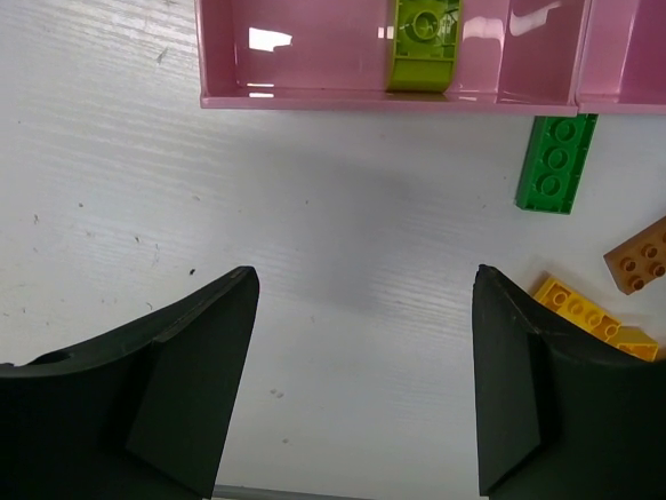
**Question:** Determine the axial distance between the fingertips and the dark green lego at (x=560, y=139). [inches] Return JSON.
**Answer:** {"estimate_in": 4.9}

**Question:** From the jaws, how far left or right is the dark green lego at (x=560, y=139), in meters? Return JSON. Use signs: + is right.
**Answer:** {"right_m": 0.118}

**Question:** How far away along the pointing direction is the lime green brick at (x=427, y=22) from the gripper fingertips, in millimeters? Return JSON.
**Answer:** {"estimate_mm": 130}

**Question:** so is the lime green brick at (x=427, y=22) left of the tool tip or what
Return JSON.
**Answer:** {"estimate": false}

